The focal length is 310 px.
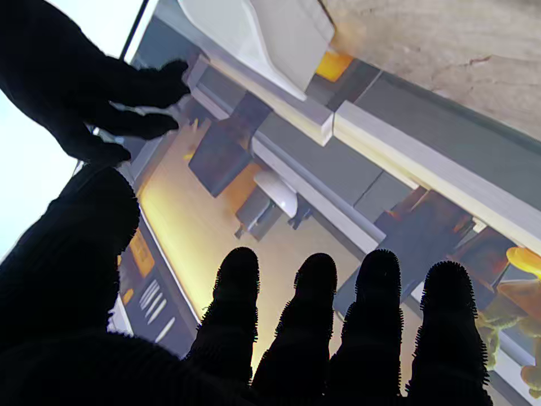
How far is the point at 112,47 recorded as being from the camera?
1104 mm

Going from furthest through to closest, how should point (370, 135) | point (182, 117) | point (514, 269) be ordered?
point (182, 117) > point (370, 135) > point (514, 269)

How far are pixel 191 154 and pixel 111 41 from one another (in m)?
0.580

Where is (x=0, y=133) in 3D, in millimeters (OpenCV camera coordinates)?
(-842, -215, 1005)

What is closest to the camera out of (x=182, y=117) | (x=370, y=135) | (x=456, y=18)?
(x=456, y=18)

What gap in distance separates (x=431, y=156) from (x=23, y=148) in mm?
1238

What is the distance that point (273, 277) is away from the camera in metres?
0.601

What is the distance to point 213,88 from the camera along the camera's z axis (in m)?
0.882

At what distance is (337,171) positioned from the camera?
1.923 ft

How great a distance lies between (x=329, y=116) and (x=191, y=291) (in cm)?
49.8

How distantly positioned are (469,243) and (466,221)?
0.034 meters

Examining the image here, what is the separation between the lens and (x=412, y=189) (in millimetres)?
495

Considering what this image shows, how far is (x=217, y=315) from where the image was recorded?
0.119 metres

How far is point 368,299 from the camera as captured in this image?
0.379 ft

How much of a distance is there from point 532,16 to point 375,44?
29.1 cm

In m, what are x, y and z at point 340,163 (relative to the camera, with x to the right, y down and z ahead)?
(0.134, -0.076, 0.588)

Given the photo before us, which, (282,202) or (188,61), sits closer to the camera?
(282,202)

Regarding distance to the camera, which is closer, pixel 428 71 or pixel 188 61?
pixel 428 71

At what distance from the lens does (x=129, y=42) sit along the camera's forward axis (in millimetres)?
1139

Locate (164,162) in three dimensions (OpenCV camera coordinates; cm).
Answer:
(-31.0, -11.7, 92.7)

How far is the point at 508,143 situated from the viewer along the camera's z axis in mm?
437

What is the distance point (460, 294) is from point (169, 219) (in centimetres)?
80.4
